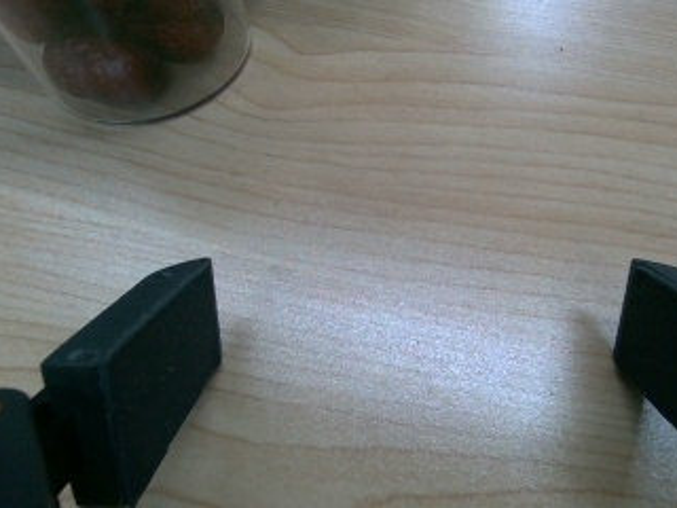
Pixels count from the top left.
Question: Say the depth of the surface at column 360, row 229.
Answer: 8 cm

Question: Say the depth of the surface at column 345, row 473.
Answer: 6 cm

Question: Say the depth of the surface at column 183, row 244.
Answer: 9 cm

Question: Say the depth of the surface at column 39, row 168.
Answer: 10 cm

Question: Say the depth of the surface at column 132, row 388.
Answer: 5 cm

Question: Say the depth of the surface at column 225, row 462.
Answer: 7 cm

